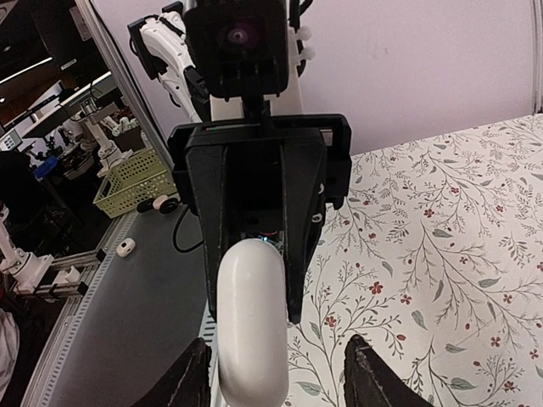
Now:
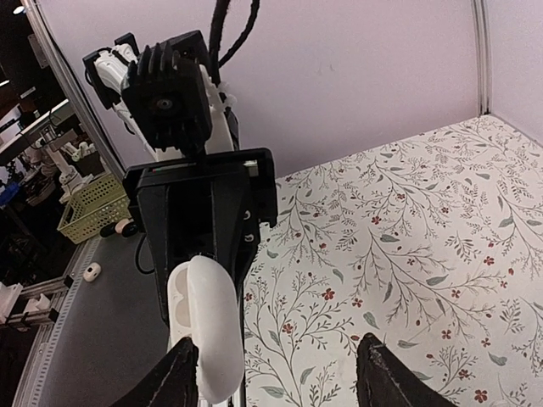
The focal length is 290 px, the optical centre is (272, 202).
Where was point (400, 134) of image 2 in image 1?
[453, 126]
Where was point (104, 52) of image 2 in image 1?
[151, 20]
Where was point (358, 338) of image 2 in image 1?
[404, 338]
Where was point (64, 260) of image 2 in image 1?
[98, 234]
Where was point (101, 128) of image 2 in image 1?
[144, 102]
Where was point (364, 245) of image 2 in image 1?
[416, 238]
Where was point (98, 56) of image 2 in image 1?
[144, 23]
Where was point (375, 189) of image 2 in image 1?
[428, 180]
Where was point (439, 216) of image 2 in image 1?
[494, 214]
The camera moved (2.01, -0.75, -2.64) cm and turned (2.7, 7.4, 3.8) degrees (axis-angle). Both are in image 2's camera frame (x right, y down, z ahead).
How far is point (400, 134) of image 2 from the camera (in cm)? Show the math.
In image 1: (453, 126)
Lens distortion: too large to triangulate
Estimated depth ≈ 70.9 cm
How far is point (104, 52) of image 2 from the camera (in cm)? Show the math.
In image 1: (151, 20)
Lens distortion: too large to triangulate
Estimated depth ≈ 35.7 cm
